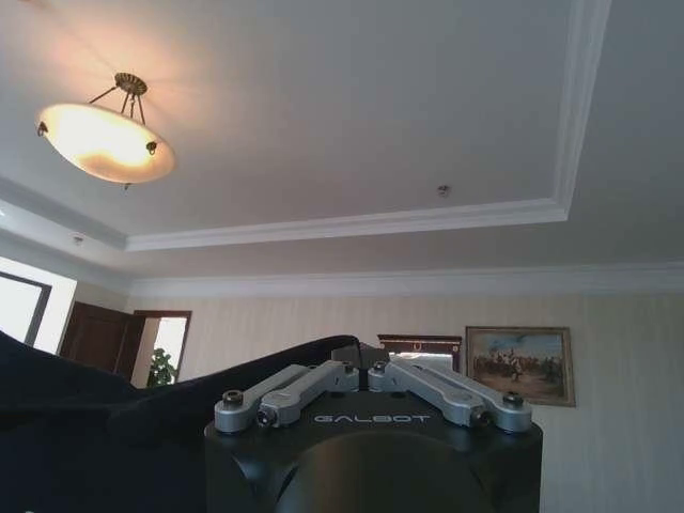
Along the viewing direction, how far away is the lit bowl-shaped ceiling lamp? (Use "can't see it" if it's out of view.) 1.69m.
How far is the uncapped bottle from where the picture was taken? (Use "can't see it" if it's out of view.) can't see it
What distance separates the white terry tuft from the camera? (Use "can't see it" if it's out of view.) can't see it
Tell me the distance from the viewpoint to the spot at (42, 72). 1.95m.
